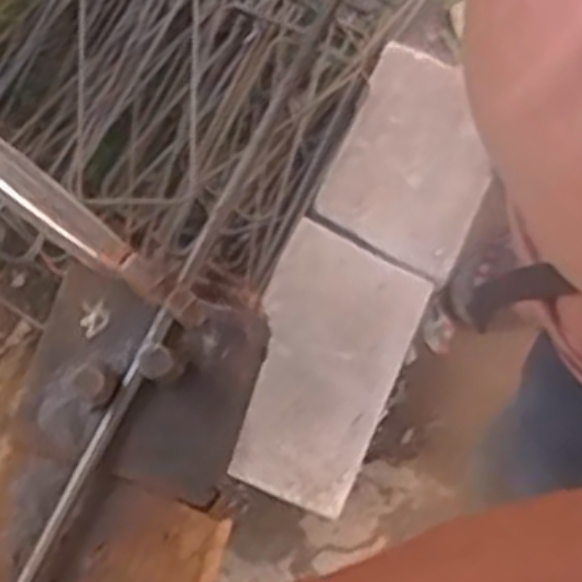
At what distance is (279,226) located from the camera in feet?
4.358

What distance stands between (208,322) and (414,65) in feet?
2.976

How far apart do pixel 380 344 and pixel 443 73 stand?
1.177 feet

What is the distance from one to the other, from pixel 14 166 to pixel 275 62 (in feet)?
3.041

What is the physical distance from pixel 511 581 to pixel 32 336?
45.32 inches

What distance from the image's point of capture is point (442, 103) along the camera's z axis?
50.87 inches

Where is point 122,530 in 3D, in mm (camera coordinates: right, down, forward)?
(-77, 108, 448)

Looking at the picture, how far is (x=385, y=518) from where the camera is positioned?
1.314 metres

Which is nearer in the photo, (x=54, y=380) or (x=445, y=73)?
(x=54, y=380)

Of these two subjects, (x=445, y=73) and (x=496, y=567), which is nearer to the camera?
(x=496, y=567)

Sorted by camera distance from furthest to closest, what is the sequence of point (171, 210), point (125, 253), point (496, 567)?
point (171, 210)
point (125, 253)
point (496, 567)

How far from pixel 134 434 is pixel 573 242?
0.210 meters

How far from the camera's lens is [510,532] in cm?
29.0

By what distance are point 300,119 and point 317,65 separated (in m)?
0.078

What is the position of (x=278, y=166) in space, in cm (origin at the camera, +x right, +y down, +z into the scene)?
(-1.8, -16.8, 133.6)

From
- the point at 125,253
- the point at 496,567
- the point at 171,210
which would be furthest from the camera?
the point at 171,210

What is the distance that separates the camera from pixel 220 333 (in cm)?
45.5

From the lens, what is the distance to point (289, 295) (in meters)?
1.297

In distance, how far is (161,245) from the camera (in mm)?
1273

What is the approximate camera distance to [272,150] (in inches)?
52.53

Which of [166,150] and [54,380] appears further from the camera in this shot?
[166,150]

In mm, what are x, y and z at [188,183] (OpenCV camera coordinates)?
(-135, -140, 1293)

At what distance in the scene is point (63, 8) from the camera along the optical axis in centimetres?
133.5
